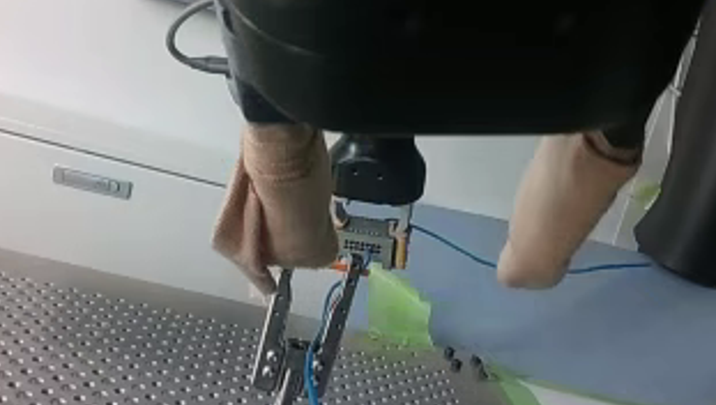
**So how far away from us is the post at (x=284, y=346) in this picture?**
0.290 metres.

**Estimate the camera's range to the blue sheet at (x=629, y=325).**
0.940 metres.

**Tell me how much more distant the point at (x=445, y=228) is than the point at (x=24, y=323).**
0.589 metres.

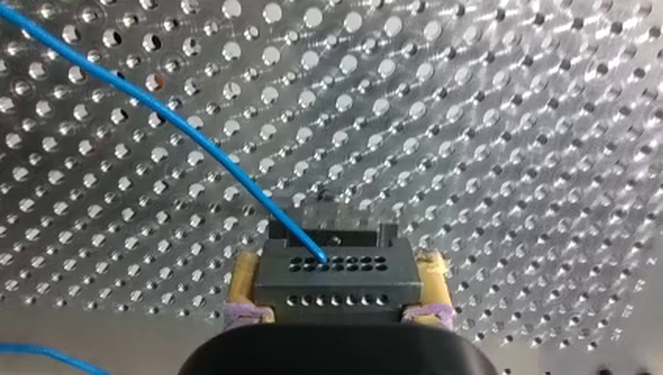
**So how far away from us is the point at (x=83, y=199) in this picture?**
0.320 metres.

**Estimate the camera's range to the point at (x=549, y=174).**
0.322 metres.

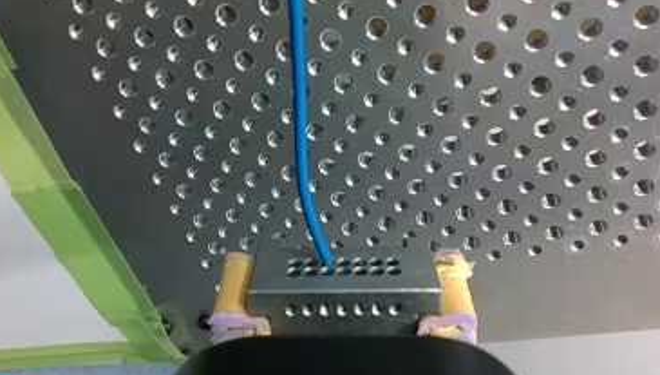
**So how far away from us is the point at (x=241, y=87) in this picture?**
0.247 metres.

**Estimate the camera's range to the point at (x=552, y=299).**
0.294 metres.

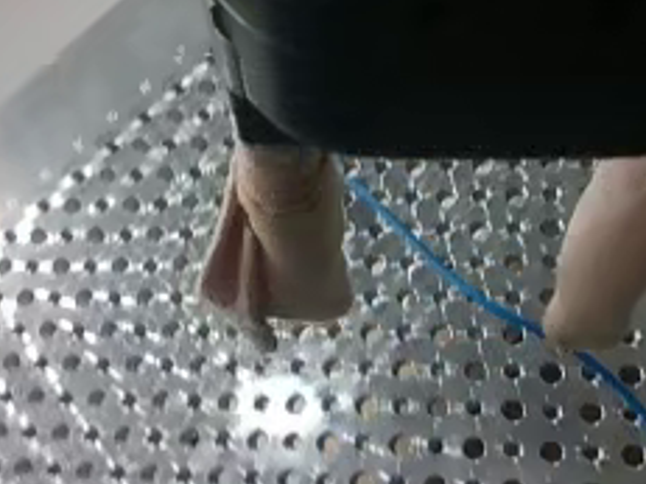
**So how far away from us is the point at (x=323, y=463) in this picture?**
0.322 metres.

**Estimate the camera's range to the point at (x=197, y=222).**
0.371 metres.

